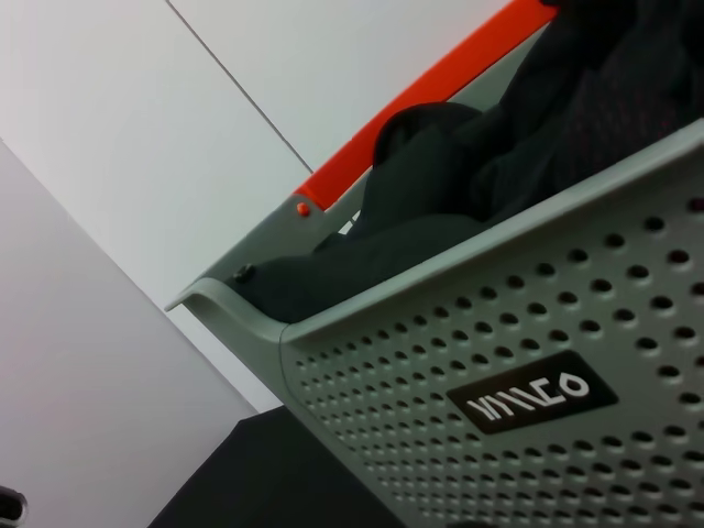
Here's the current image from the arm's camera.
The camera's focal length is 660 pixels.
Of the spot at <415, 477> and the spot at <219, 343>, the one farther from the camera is the spot at <219, 343>.
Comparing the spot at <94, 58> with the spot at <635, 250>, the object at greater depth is the spot at <94, 58>.
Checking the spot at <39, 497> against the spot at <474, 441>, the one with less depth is the spot at <474, 441>.
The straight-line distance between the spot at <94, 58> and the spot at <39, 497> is 0.455 metres.
